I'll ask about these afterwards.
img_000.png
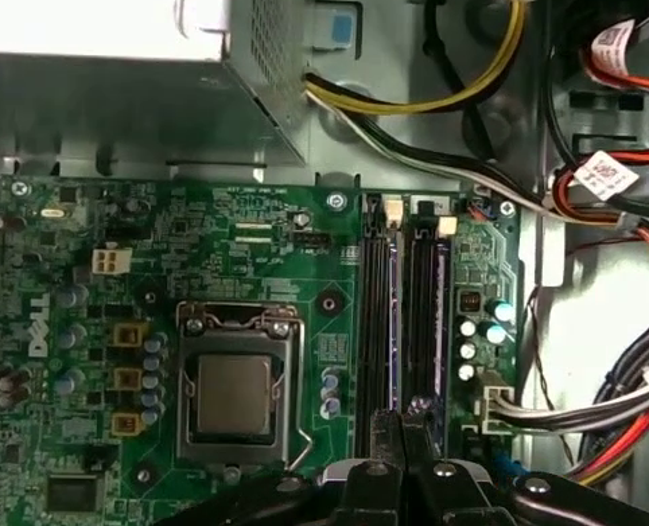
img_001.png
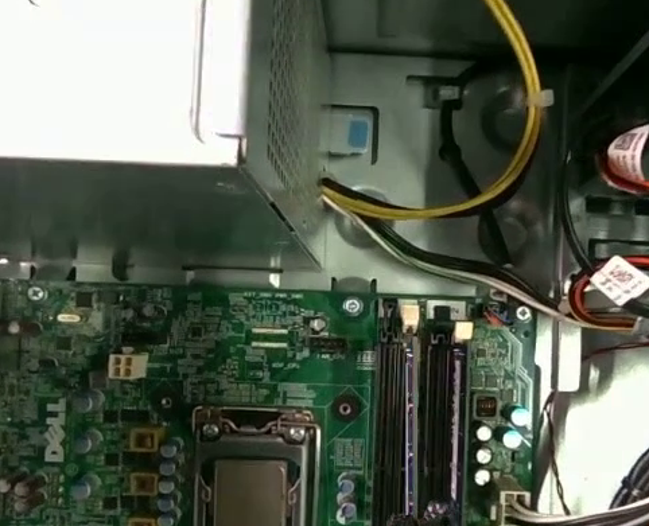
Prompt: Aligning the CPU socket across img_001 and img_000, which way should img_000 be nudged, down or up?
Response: Down.

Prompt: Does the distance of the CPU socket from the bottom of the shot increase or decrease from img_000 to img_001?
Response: Decrease.

